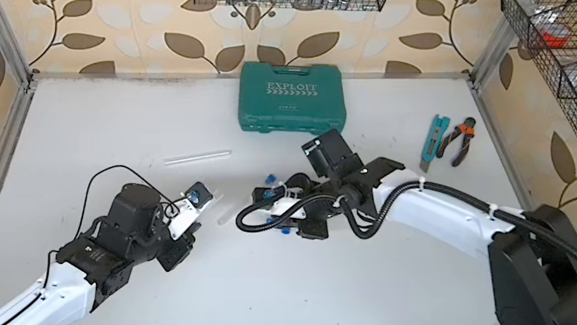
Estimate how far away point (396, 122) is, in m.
1.13
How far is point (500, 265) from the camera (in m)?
0.47
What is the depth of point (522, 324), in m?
0.48
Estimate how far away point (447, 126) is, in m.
1.12
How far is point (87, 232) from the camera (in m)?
0.66
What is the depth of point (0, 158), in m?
1.13
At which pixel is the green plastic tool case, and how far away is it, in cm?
(318, 106), 111.0 cm
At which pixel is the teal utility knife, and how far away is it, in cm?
(439, 125), 111.7 cm
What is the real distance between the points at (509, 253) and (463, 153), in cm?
65.3
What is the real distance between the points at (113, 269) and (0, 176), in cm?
59.2
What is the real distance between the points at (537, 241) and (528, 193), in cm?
64.5
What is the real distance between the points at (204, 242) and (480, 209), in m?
0.59
